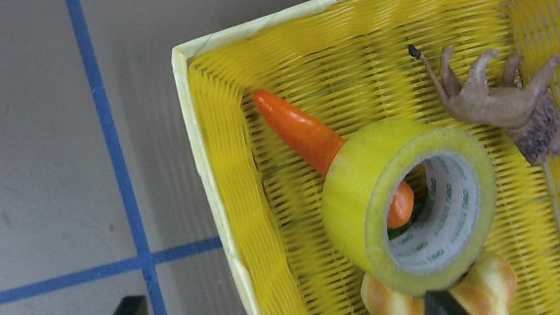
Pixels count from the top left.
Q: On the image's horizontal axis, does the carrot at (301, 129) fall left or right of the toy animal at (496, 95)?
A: left
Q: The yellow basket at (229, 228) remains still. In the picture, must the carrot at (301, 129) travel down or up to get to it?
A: down
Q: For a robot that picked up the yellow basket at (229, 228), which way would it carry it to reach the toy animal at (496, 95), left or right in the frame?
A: right
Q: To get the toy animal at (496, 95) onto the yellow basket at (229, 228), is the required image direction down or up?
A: down
